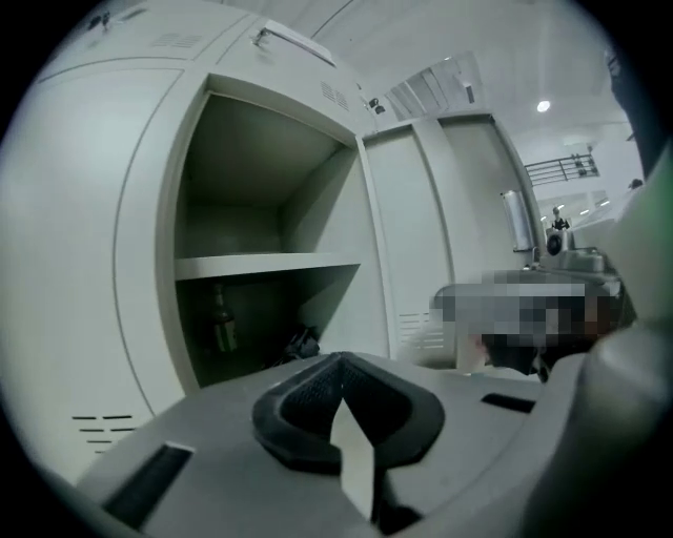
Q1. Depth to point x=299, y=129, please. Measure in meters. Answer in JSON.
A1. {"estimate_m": 0.199}

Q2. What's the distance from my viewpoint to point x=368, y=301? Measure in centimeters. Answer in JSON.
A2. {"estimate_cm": 26.6}

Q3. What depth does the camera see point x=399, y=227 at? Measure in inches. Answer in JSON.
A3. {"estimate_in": 8.9}

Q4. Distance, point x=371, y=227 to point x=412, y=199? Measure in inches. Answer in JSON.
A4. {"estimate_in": 3.0}

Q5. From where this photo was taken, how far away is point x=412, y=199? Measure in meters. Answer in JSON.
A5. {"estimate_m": 0.212}

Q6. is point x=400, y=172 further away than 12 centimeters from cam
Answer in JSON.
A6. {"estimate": true}

